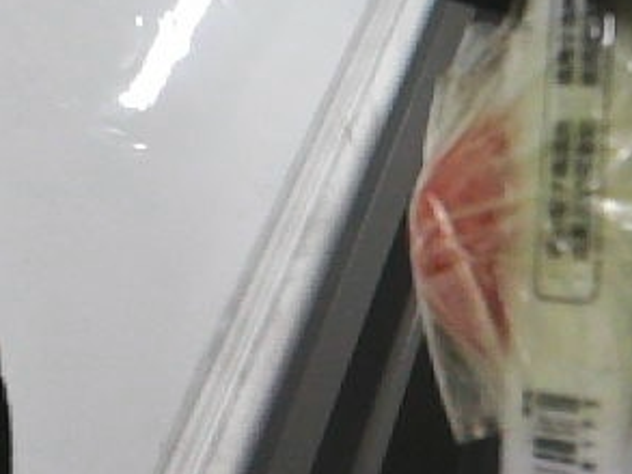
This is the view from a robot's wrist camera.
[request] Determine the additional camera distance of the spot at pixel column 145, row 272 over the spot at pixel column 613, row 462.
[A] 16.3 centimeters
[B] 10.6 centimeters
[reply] [A] 16.3 centimeters
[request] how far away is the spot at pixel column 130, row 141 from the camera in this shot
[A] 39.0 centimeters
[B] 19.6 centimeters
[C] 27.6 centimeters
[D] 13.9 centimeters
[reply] [C] 27.6 centimeters
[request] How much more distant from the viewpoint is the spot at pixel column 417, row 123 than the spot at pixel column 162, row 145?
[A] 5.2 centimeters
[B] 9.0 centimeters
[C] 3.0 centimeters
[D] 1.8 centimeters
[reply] [A] 5.2 centimeters
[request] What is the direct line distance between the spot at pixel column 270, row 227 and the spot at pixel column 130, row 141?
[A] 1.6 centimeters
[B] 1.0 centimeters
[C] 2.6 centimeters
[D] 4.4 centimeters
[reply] [D] 4.4 centimeters
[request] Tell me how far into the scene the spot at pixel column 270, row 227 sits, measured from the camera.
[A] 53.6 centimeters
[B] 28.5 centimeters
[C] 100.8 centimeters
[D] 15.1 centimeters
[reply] [B] 28.5 centimeters
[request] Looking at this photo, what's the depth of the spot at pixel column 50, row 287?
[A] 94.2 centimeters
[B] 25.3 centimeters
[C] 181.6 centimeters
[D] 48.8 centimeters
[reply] [B] 25.3 centimeters
